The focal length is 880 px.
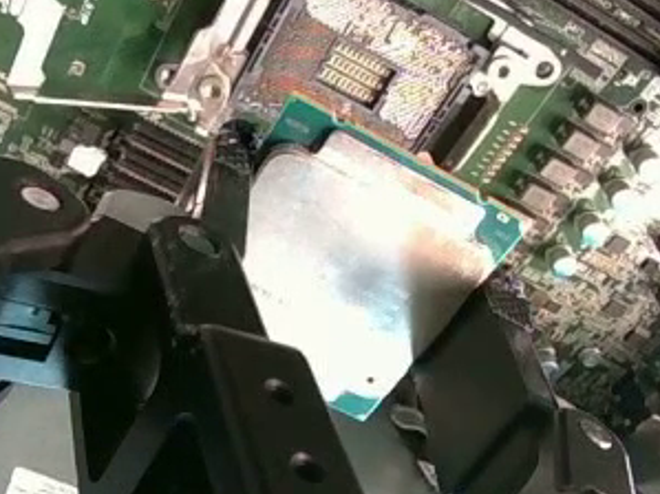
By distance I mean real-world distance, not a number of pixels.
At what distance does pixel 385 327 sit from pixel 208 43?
0.399ft

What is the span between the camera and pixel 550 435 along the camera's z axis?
0.12 meters

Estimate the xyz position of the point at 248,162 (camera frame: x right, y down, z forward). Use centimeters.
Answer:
(-1.4, -1.4, 14.9)

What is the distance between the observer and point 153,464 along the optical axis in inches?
3.70

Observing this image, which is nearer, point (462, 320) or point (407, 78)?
point (462, 320)

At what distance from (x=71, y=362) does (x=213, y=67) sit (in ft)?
0.51

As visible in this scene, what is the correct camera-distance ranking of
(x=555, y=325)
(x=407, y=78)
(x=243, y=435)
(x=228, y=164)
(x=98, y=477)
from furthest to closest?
(x=555, y=325)
(x=407, y=78)
(x=228, y=164)
(x=98, y=477)
(x=243, y=435)

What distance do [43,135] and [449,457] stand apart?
0.18 metres

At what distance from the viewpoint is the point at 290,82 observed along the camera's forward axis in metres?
0.26

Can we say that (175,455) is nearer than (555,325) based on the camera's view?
Yes

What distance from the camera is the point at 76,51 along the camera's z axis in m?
0.26

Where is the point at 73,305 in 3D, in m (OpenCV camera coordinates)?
(-0.033, 0.007, 0.109)

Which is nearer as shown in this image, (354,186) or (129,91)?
(354,186)

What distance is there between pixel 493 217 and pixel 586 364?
183 mm

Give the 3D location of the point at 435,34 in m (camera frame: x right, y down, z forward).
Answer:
(0.030, -0.060, 0.253)

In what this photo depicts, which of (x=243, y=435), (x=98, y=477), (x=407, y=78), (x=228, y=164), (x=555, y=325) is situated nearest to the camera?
(x=243, y=435)

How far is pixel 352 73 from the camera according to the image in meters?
0.26

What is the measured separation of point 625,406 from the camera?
1.059ft

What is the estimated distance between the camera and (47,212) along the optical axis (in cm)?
10.4

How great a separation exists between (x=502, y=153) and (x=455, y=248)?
128 mm

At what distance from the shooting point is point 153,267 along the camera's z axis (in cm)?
10.9

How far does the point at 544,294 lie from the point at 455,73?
0.290 feet

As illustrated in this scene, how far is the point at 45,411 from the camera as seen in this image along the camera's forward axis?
0.23 metres
